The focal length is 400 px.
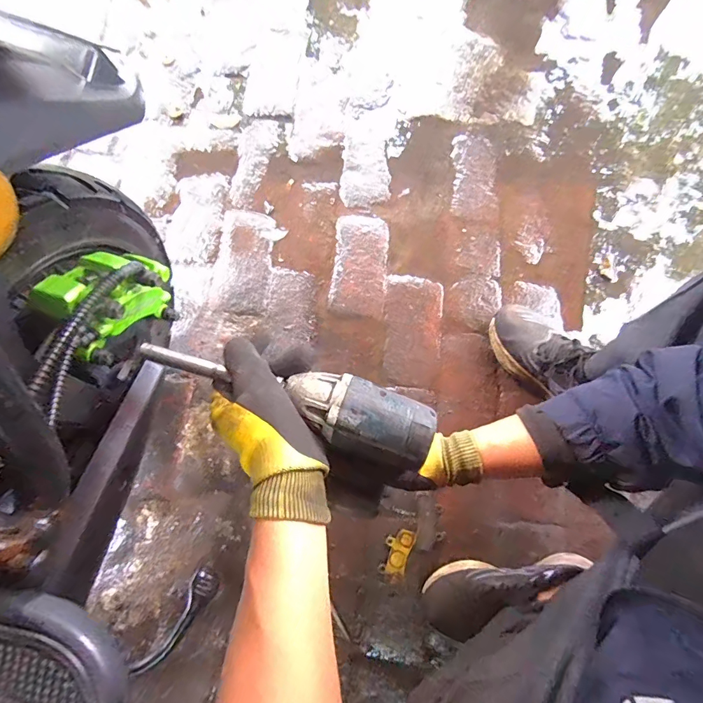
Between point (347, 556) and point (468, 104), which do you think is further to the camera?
point (468, 104)

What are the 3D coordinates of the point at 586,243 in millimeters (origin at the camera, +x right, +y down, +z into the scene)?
(422, -194, 727)

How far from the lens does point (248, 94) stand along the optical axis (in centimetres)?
79.9

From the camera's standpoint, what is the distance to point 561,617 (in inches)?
14.87

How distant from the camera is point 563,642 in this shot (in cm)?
33.8

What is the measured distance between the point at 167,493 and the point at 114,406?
287 mm

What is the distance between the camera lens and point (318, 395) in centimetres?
33.4

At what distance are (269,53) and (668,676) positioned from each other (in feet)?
3.409

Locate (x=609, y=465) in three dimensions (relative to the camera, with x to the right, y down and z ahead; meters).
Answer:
(0.229, 0.101, 0.360)

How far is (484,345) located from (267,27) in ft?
2.610

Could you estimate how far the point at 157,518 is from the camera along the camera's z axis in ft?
2.056

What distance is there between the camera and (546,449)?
0.375 meters

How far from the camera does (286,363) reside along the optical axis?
1.180 ft

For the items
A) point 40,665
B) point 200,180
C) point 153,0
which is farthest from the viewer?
point 153,0

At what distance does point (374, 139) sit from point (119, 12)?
0.581 m

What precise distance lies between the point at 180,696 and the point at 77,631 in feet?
1.757

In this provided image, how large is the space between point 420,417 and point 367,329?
0.370 m

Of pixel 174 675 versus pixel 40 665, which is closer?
pixel 40 665

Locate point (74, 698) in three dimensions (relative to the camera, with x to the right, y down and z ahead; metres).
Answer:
(-0.128, 0.160, 0.186)

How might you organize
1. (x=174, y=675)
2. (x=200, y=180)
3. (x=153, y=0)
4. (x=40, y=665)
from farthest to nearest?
(x=153, y=0)
(x=200, y=180)
(x=174, y=675)
(x=40, y=665)

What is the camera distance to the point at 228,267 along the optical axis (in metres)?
0.716

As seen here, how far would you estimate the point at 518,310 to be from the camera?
0.628 m
